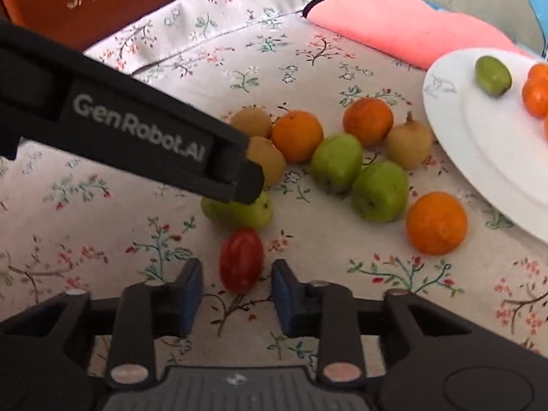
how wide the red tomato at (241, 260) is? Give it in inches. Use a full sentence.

To fit around the red tomato at (241, 260), the fingers should spread 0.8 in.

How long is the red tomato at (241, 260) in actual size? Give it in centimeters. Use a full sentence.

The physical length of the red tomato at (241, 260) comes to roughly 3.0 cm.

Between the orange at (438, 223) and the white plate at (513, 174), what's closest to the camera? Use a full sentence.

Checking the orange at (438, 223) against the white plate at (513, 174), the one with less depth is the orange.

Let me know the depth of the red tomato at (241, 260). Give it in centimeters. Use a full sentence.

Seen from the camera, the red tomato at (241, 260) lies at a depth of 16.1 cm.

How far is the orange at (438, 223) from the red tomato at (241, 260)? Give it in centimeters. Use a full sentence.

The direct distance between the orange at (438, 223) and the red tomato at (241, 260) works out to 9.4 cm.

